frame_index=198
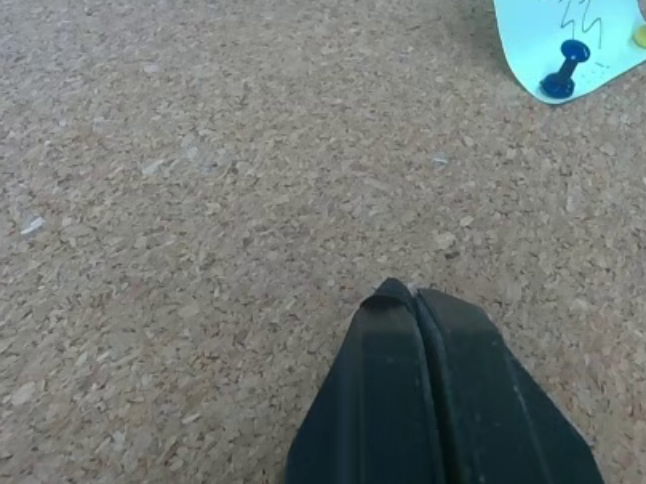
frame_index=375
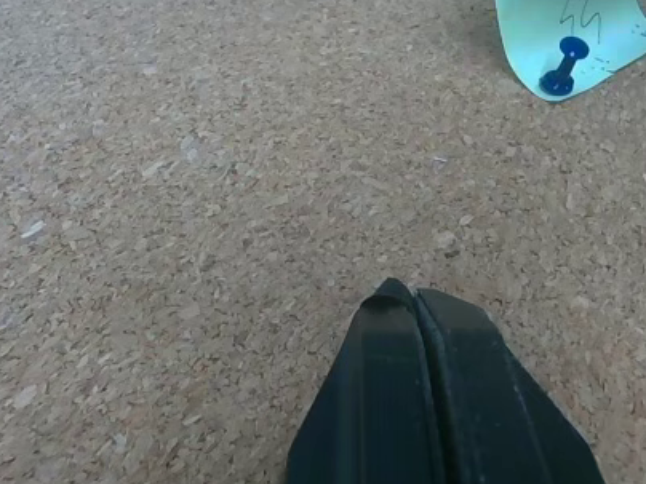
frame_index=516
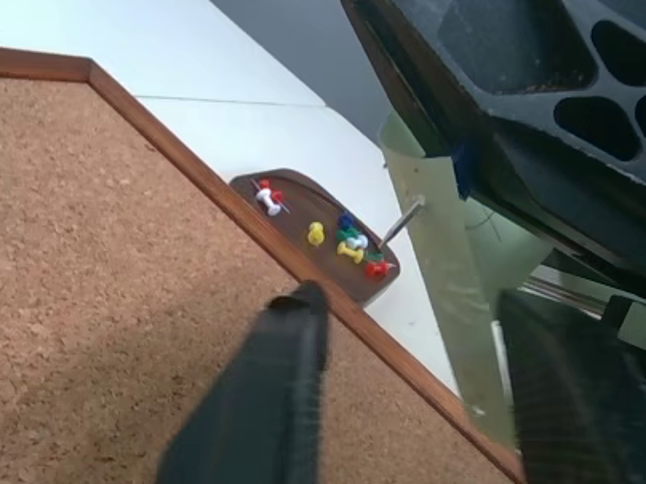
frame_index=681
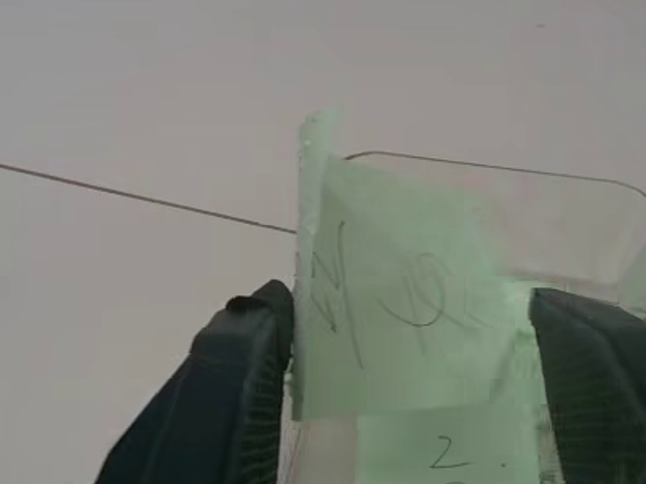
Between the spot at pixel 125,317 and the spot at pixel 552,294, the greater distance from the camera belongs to the spot at pixel 125,317.
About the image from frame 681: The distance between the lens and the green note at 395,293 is 4.7 in.
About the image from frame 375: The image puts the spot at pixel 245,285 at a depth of 4.5 in.
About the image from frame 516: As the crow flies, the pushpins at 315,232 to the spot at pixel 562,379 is 9.2 in.
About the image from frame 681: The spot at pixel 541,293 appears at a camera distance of 4.2 in.
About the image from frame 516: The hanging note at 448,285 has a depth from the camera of 3.7 in.
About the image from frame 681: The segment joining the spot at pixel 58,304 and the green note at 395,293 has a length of 6.1 in.
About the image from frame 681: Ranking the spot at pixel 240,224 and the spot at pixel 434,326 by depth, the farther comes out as the spot at pixel 240,224.
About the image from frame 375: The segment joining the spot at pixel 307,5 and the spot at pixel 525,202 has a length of 3.5 in.
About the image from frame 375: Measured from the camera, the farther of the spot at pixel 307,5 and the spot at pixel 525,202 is the spot at pixel 307,5.
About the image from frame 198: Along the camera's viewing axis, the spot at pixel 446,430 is 2.5 in out.
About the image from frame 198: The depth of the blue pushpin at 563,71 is 5.8 in.
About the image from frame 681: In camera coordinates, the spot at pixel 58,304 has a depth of 9.0 in.
